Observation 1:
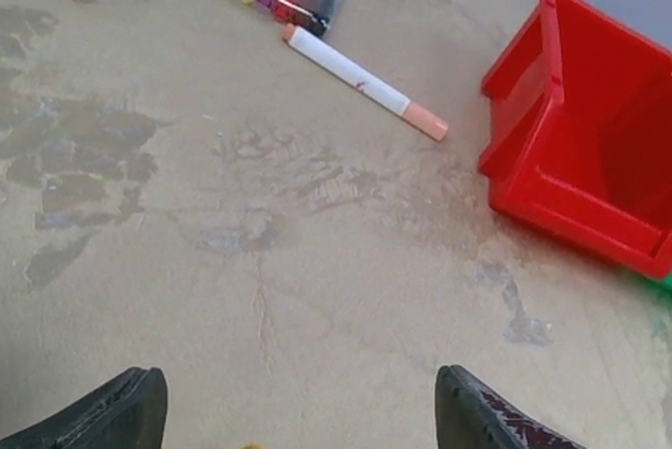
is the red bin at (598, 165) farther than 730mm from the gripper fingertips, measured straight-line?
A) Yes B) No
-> B
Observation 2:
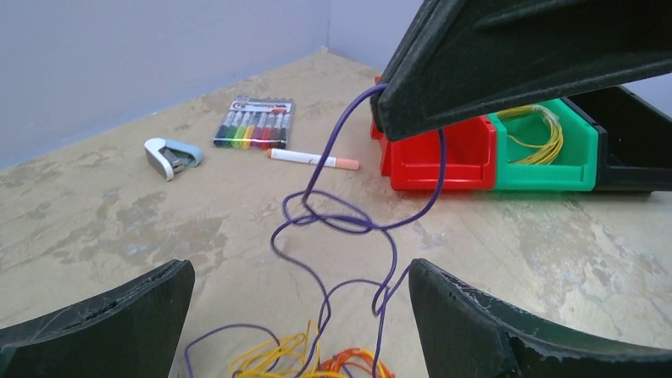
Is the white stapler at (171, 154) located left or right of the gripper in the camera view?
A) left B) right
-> A
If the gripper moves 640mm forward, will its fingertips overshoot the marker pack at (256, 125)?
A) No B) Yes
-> B
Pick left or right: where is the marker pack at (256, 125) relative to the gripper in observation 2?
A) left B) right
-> A
